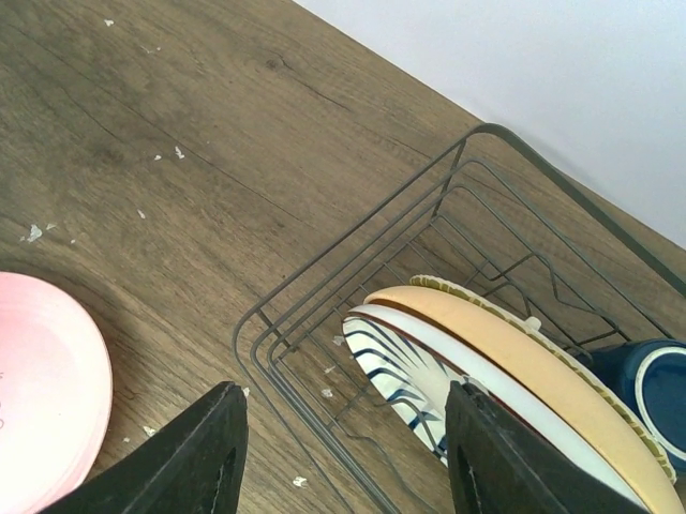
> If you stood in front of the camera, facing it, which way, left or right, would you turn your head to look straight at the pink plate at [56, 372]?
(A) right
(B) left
A
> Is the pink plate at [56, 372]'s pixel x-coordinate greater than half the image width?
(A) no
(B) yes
A
